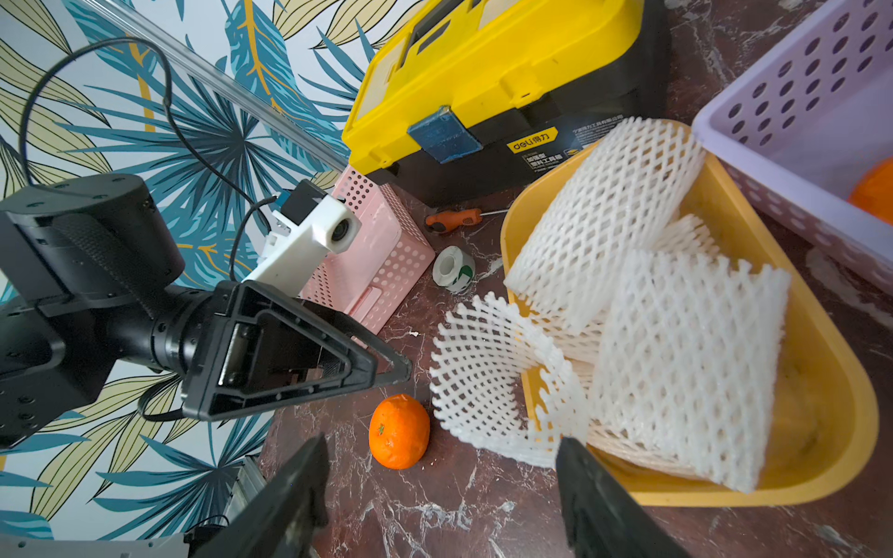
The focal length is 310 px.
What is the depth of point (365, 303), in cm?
47.2
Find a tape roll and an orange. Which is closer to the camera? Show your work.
Tape roll: pixel (454, 264), depth ≈ 42.6 cm
Orange: pixel (401, 423), depth ≈ 34.8 cm
Depths: 34.8 < 42.6
Closer: orange
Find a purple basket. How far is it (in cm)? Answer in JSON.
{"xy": [798, 124], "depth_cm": 22.2}
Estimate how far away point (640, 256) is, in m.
0.174
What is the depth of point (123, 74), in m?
0.611
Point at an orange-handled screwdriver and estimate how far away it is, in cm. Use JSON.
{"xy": [444, 222], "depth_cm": 46.1}
